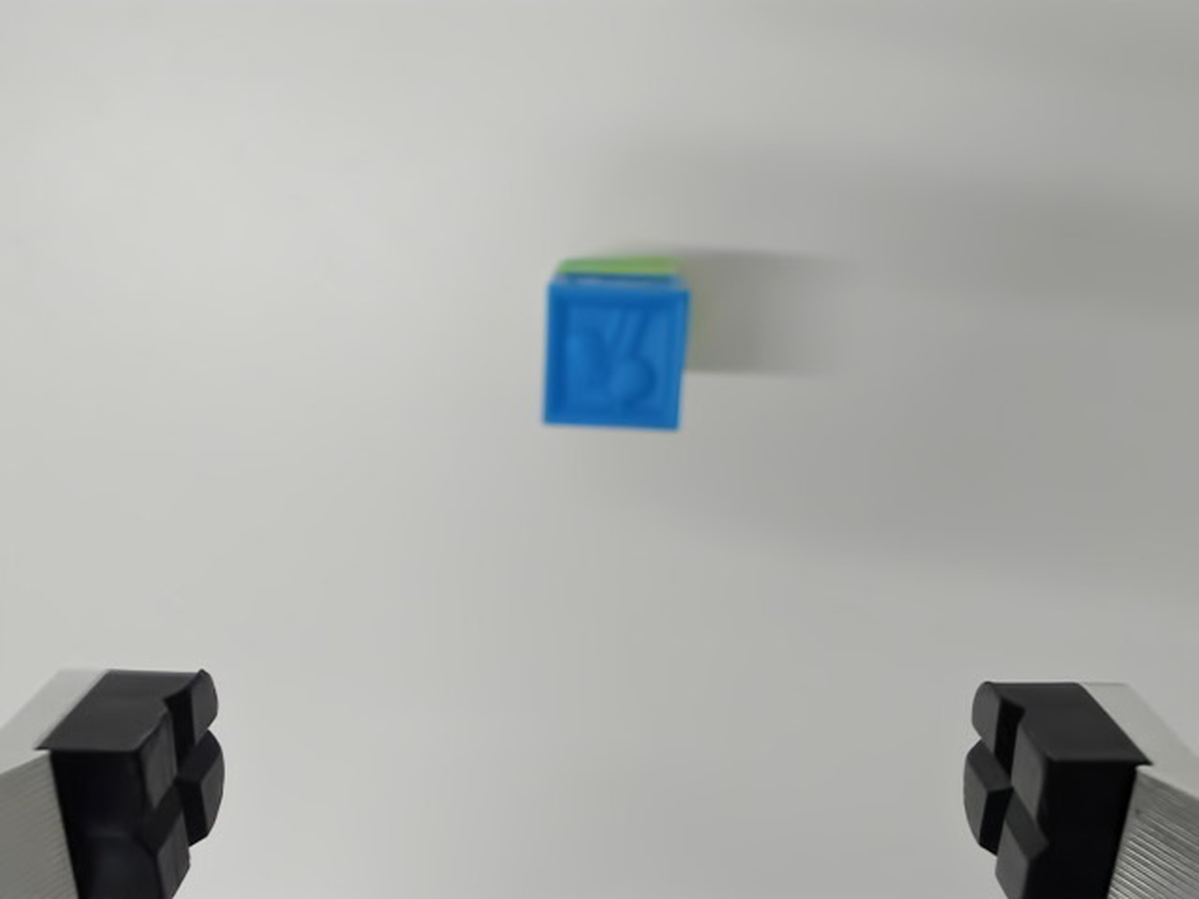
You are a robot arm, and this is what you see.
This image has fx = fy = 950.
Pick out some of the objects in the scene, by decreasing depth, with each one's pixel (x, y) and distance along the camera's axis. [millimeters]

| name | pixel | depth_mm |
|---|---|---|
| green block | [637, 266] | 446 |
| blue block | [617, 343] | 361 |

